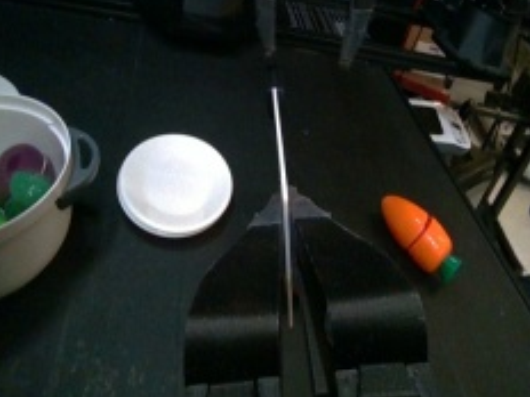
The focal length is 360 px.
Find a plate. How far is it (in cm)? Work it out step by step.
Pixel: (172, 185)
Opposite edges: (117, 185), (231, 185)
Size in pixels = 231 − 117 = 114 px
True size ≈ 10.4 cm
Distance from the camera = focal length × true size / size in pixels = 360 × 10.4 / 114 = 32.8 cm
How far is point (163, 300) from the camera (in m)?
0.273
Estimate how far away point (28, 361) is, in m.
0.230
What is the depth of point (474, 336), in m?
0.299
